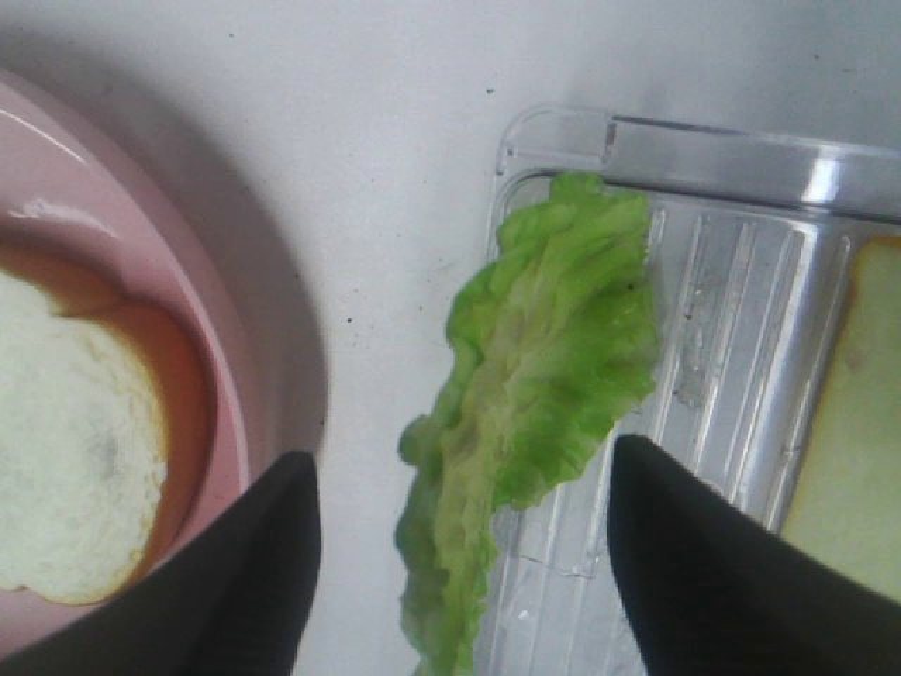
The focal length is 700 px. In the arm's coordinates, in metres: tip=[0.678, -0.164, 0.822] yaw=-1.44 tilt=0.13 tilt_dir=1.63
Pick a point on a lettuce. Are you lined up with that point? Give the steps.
Lettuce: at (552, 330)
Spot straight below the gripper: (452, 491)
Gap right in the picture ≈ 0.018 m
Gap up in the picture ≈ 0.007 m
Picture right, in the arm's axes = (cos(yaw), sin(yaw)) = (cos(-1.44), sin(-1.44)) = (0.130, -0.991)
Picture up, in the arm's axes = (-sin(yaw), cos(yaw)) = (0.991, 0.130)
Move = gap right * picture right + gap up * picture up = 0.018 * (0.130, -0.991) + 0.007 * (0.991, 0.130) = (0.009, -0.017) m
New position = tip + move = (0.678, -0.164) + (0.009, -0.017) = (0.687, -0.181) m
Length of the move = sqrt(0.009^2 + (-0.017)^2) = 0.019 m
Lined up (within 0.02 m)? 0.019 < 0.02, so yes
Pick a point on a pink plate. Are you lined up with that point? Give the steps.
Pink plate: at (73, 196)
Spot straight below the gripper: (452, 491)
Gap right in the picture ≈ -0.113 m
Gap up in the picture ≈ 0.032 m
Picture right, in the arm's axes = (cos(yaw), sin(yaw)) = (cos(-1.44), sin(-1.44)) = (0.130, -0.991)
Picture up, in the arm's axes = (-sin(yaw), cos(yaw)) = (0.991, 0.130)
Move = gap right * picture right + gap up * picture up = -0.113 * (0.130, -0.991) + 0.032 * (0.991, 0.130) = (0.017, 0.116) m
New position = tip + move = (0.678, -0.164) + (0.017, 0.116) = (0.695, -0.048) m
Length of the move = sqrt(0.017^2 + 0.116^2) = 0.117 m
Lined up (within 0.02 m)? 0.117 >= 0.02, so no
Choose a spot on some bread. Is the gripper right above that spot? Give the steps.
Bread: at (104, 390)
Spot straight below the gripper: (452, 491)
Gap right in the picture ≈ -0.098 m
Gap up in the picture ≈ -0.014 m (as if seen from straight overhead; perspective puts the point's pixel above the landing spot)
Picture right, in the arm's axes = (cos(yaw), sin(yaw)) = (cos(-1.44), sin(-1.44)) = (0.130, -0.991)
Picture up, in the arm's axes = (-sin(yaw), cos(yaw)) = (0.991, 0.130)
Move = gap right * picture right + gap up * picture up = -0.098 * (0.130, -0.991) + (-0.014) * (0.991, 0.130) = (-0.027, 0.095) m
New position = tip + move = (0.678, -0.164) + (-0.027, 0.095) = (0.651, -0.069) m
Length of the move = sqrt((-0.027)^2 + 0.095^2) = 0.099 m
Lined up (within 0.02 m)? 0.099 >= 0.02, so no
